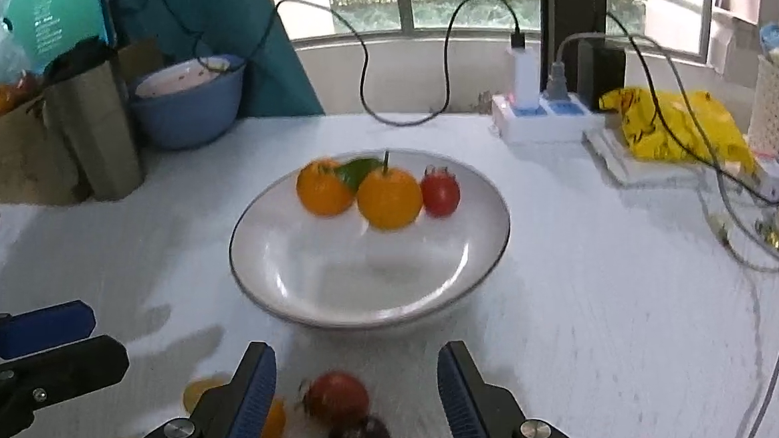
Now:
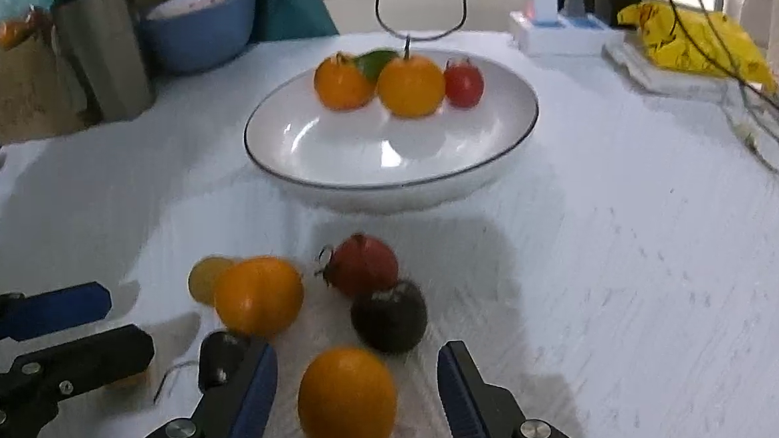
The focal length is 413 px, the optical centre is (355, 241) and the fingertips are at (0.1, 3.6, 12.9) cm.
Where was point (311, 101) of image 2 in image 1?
[294, 205]
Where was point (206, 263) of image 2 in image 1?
[194, 385]
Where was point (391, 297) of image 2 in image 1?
[360, 437]
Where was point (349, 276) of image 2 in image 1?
[325, 409]
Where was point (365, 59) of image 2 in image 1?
[345, 168]
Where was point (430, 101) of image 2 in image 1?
[408, 215]
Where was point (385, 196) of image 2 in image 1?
[358, 333]
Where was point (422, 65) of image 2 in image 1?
[401, 179]
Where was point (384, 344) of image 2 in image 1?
out of view
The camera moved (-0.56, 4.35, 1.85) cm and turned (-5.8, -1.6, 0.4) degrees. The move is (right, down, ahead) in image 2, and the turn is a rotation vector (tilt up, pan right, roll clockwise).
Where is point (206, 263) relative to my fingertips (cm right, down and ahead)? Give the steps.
In image 1: (194, 385)
Lens distortion: too large to triangulate
Depth ≈ 17.7 cm
Right of the camera ≈ -6.7 cm
Down from the camera ≈ 1.0 cm
Offset = (right, down, depth) - fingertips = (-6.7, 1.0, 17.7) - (0.1, 3.6, 12.9) = (-6.8, -2.6, 4.8) cm
Is that point where the fingertips would close? no
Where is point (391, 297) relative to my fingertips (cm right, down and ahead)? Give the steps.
In image 1: (360, 437)
Lens distortion: too large to triangulate
Depth ≈ 14.6 cm
Right of the camera = (x - centre x) × depth / focal length = (391 - 355) × 14.6 / 413 = 1.3 cm
Down from the camera = (y - centre y) × depth / focal length = (297 - 241) × 14.6 / 413 = 2.0 cm
Offset = (right, down, depth) - fingertips = (1.3, 2.0, 14.6) - (0.1, 3.6, 12.9) = (1.2, -1.6, 1.7) cm
Is that point where the fingertips would close? no
